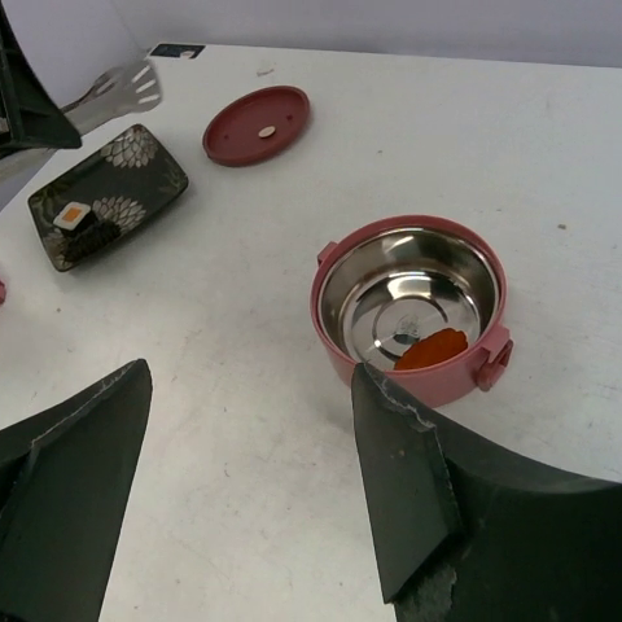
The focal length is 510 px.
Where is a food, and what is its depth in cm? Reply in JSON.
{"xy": [445, 344], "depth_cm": 39.7}
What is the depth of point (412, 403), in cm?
11.2
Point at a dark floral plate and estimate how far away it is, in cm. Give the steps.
Position in the image: (131, 178)
Edges: (42, 239), (168, 153)
Size in the image = √((168 − 42)² + (239 − 153)²) = 153 px
Real size ≈ 19.4 cm
Depth = focal length × real size ÷ size in the image = 510 × 19.4 ÷ 153 = 64.7 cm
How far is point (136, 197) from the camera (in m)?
0.64
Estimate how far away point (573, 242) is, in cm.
42.9
